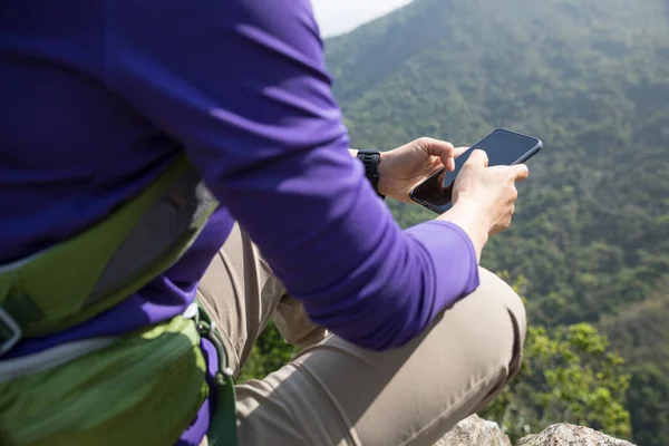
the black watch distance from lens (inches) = 43
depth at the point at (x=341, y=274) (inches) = 28
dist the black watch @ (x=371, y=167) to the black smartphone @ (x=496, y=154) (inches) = 6
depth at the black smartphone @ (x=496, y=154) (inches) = 40
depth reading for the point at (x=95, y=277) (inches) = 28
